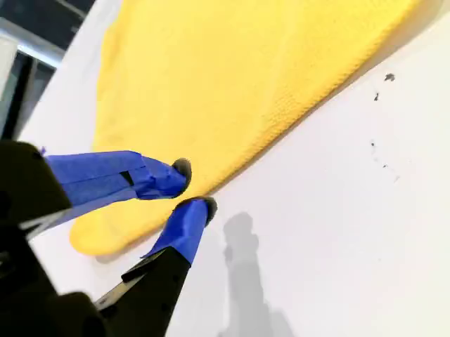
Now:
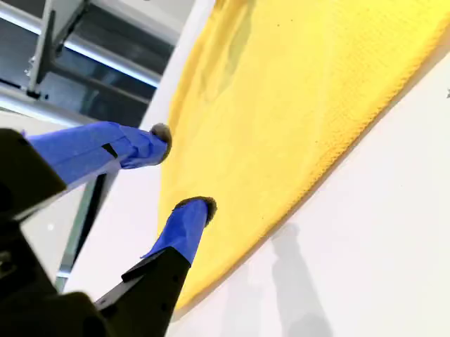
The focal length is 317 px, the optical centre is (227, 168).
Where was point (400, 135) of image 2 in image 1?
[333, 125]
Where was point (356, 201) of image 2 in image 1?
[288, 176]
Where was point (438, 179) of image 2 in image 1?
[355, 169]
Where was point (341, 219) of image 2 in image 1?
[274, 189]
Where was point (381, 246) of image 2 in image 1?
[302, 216]
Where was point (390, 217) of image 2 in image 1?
[313, 194]
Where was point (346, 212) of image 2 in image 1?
[279, 184]
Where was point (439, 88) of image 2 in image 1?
[372, 90]
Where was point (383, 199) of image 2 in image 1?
[310, 178]
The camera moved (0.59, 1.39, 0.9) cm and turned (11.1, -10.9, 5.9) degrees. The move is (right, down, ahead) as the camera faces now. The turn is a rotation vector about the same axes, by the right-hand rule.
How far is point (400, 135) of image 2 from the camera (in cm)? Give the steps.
Match in image 1: (333, 125)
Lens distortion: small
Without the rotation = (333, 125) rotated by (-11.1, 10.9, -5.9) degrees = (402, 171)
Parallax in y = 171 - 135 = 36 px
Pixels from centre = 171 - 168 = 3 px
Depth = (focal length * move down - pixels from centre * move ahead) / parallax = (317 * 1.39 - 3 * 0.9) / 36 = (440.63 - 2.7) / 36 = 437.93 / 36 = 12.2 cm
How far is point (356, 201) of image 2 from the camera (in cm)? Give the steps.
Match in image 1: (288, 176)
Lens distortion: small
Without the rotation = (288, 176) rotated by (-11.1, 10.9, -5.9) degrees = (360, 231)
Parallax in y = 231 - 201 = 30 px
Pixels from centre = 231 - 168 = 63 px
Depth = (focal length * move down - pixels from centre * move ahead) / parallax = (317 * 1.39 - 63 * 0.9) / 30 = (440.63 - 56.7) / 30 = 383.93 / 30 = 12.8 cm
